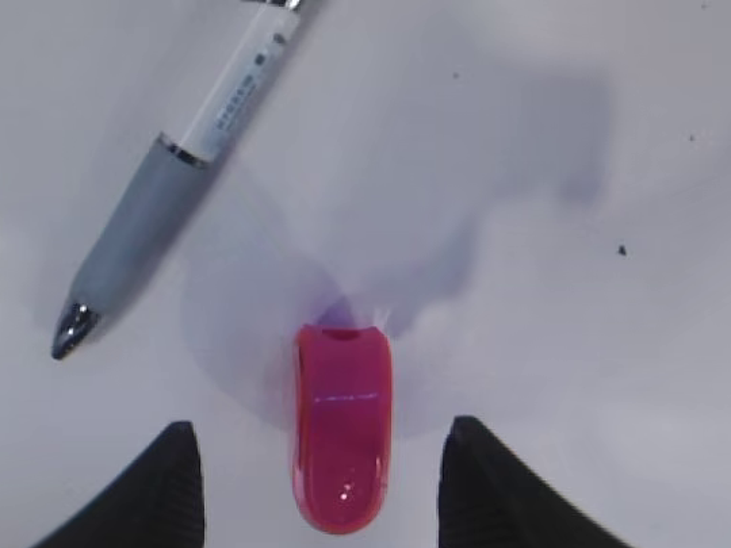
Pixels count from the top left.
the pink pencil sharpener ahead of fingertips along the gripper's pointing direction = 0.3 inches.
